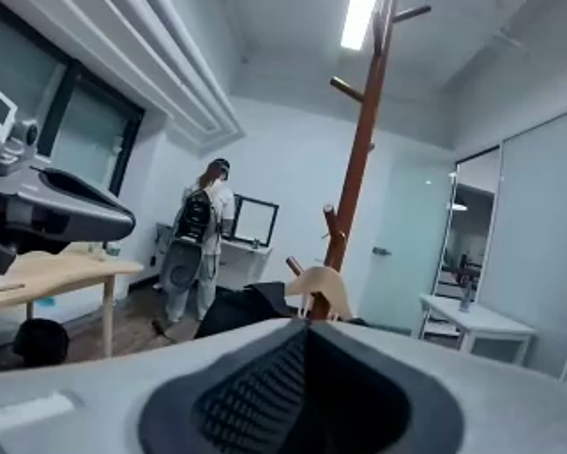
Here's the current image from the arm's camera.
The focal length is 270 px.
Which would the camera see as farther away: the spot at pixel 357,78 or the spot at pixel 477,106?
the spot at pixel 357,78
Based on this photo, what's the distance between the spot at pixel 357,78 and the spot at pixel 477,106 in m?
~1.60 m
Quick one: the spot at pixel 359,106 or the spot at pixel 502,227, which is farther out from the camera?
the spot at pixel 359,106
If you measured from the camera, would the spot at pixel 62,158 or the spot at pixel 313,36 be closer?
the spot at pixel 62,158
What is the distance between the camera and the spot at pixel 242,48 in m?
~3.18 m
Estimate, in the real 3D scene, the distance from the spot at pixel 313,36 to the spot at pixel 242,48. (in m)
~1.05 m
